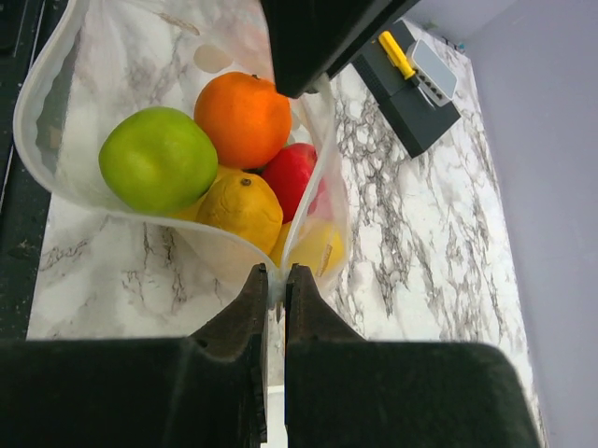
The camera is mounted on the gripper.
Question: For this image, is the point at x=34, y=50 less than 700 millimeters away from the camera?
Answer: yep

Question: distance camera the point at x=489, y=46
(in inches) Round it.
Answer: 30 inches

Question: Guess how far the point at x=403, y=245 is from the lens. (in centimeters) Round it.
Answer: 52 centimeters

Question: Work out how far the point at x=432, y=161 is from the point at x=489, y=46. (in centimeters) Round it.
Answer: 37 centimeters

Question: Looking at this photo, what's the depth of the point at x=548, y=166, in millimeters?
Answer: 646 millimeters

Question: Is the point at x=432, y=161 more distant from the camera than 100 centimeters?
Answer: nope

